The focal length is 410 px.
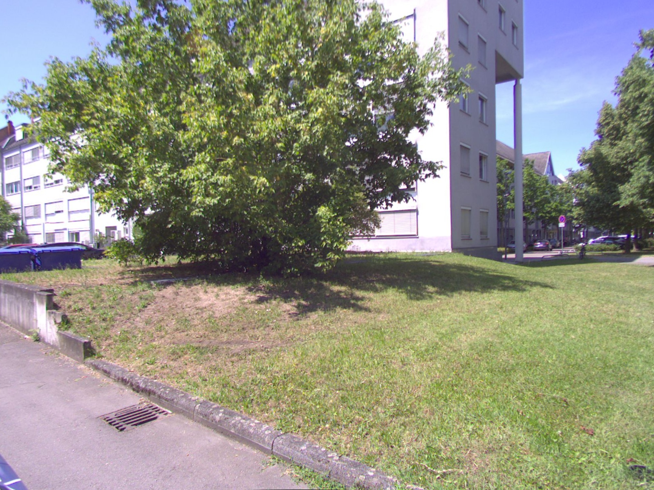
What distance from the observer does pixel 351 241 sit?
7.08m

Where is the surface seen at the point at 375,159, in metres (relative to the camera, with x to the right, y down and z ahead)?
(1.09, -1.88, 9.23)

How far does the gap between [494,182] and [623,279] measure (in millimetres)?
11822

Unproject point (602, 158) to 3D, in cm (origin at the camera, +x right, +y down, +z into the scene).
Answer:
(2064, -631, 3194)

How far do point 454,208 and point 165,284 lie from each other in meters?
15.4

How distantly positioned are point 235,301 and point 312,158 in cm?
431

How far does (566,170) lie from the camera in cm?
3581

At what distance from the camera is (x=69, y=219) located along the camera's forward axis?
39.2m

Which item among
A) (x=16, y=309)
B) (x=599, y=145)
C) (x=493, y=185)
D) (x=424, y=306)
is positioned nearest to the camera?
(x=424, y=306)

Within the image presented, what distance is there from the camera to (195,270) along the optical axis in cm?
955

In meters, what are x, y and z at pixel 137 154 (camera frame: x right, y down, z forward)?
(-3.99, -1.84, 8.35)

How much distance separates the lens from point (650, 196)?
1803 cm

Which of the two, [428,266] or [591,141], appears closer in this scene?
[428,266]

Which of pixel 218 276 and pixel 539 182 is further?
pixel 539 182

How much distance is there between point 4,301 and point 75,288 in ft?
6.92

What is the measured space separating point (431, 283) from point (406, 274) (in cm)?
102

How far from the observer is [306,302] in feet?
21.3

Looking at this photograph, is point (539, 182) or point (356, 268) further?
point (539, 182)

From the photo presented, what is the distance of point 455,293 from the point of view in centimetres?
737

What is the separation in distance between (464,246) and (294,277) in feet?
47.4

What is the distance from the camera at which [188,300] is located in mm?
6491

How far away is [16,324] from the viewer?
23.0 ft

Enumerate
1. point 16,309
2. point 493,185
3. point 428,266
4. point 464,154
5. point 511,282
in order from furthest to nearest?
point 493,185 > point 464,154 > point 428,266 > point 511,282 > point 16,309
